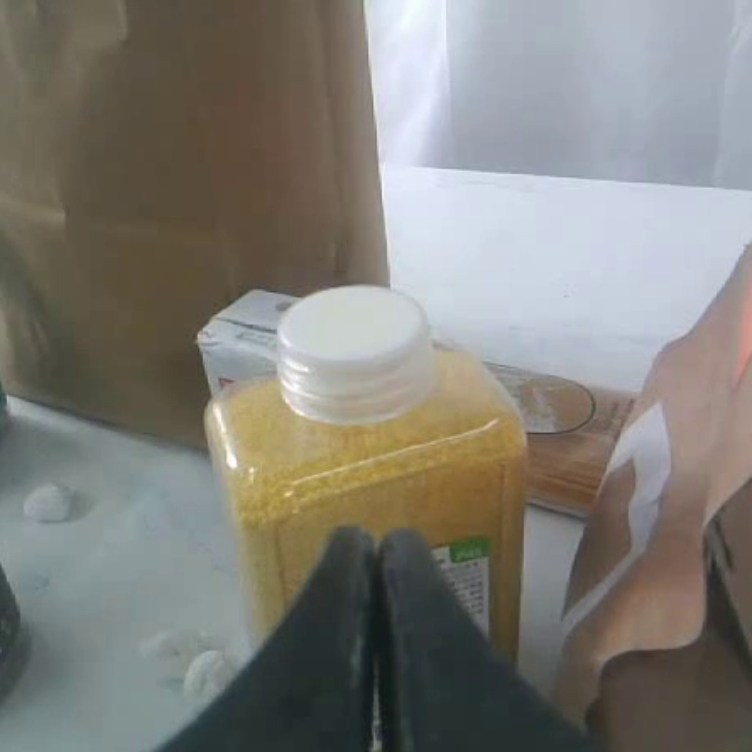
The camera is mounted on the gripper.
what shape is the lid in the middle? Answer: the lid is round, like a short cylinder.
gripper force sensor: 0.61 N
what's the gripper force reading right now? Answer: 0.61 N
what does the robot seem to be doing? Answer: probably reaching to grab the container
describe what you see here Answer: a clear plastic container of yellow grains with a white lid stands in front of a dark gripper on a white surface, with brown paper bags around it and a few pale pebble-like things nearby.
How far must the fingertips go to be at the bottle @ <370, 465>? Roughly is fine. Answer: 9 cm
